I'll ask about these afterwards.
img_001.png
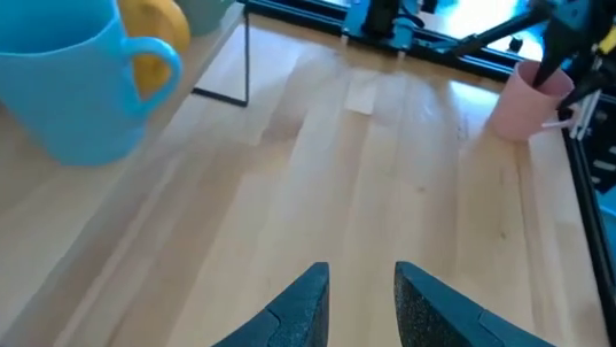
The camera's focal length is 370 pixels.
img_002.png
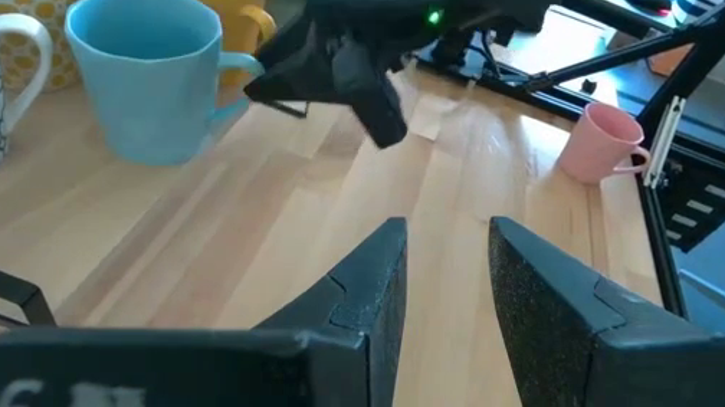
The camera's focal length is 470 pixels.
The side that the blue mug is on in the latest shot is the left.
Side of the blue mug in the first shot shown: left.
